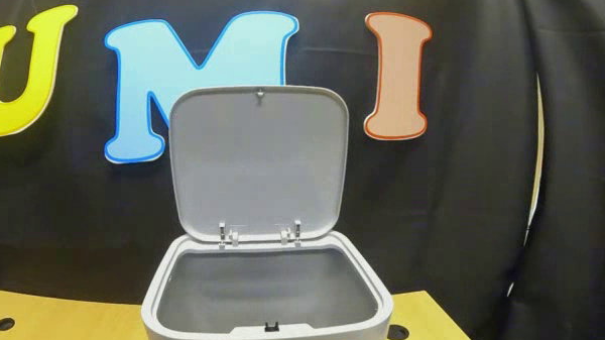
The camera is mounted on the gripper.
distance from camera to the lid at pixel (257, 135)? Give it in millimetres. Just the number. 317
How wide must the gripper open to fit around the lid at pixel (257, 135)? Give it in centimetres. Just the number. 18.5
